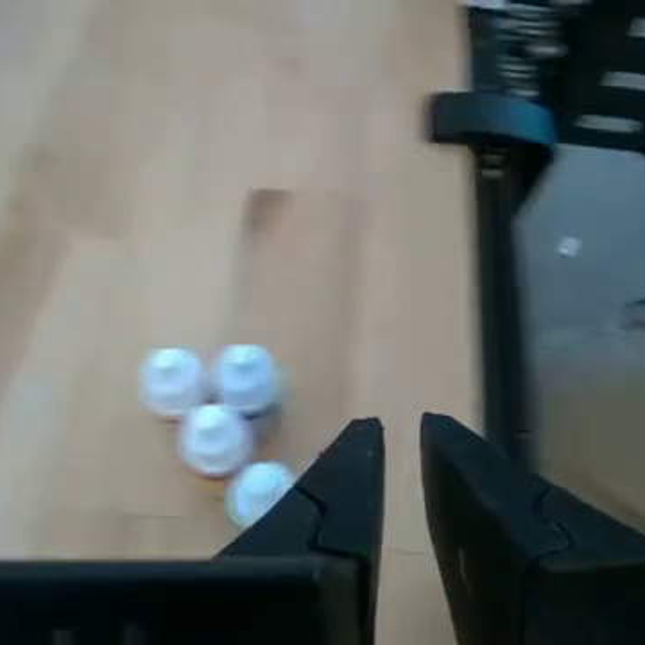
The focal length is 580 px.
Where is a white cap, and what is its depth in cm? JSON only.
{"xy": [260, 484], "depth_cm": 13.8}
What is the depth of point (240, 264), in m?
0.22
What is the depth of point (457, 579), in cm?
8.4
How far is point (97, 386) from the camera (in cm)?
19.2
